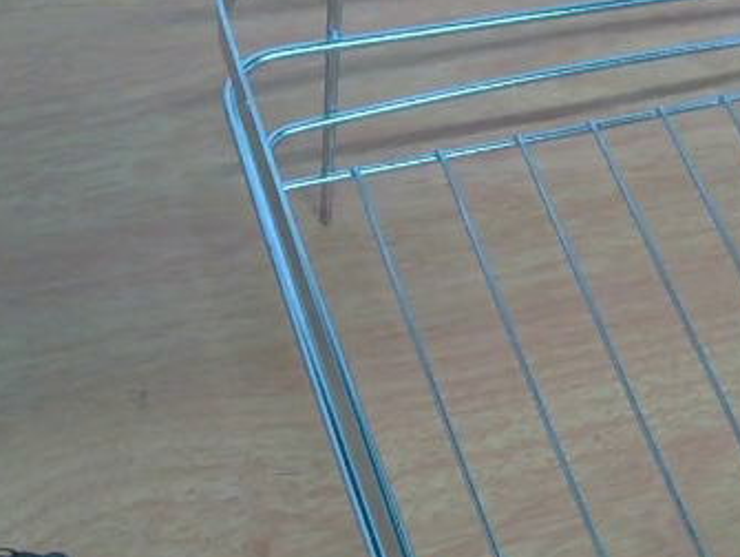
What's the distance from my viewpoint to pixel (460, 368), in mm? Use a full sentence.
Along the camera's viewing axis, pixel (460, 368) is 283 mm out.
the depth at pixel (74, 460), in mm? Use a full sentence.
In this image, the depth of pixel (74, 460) is roughly 256 mm.
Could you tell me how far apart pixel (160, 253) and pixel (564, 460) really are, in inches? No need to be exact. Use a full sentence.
The 3D distance between pixel (160, 253) and pixel (564, 460) comes to 6 in.
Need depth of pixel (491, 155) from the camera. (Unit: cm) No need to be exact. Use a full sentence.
Pixel (491, 155) appears at a camera distance of 32 cm.
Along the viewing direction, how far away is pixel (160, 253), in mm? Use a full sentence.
Pixel (160, 253) has a depth from the camera of 285 mm.
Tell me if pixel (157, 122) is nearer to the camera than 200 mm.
no
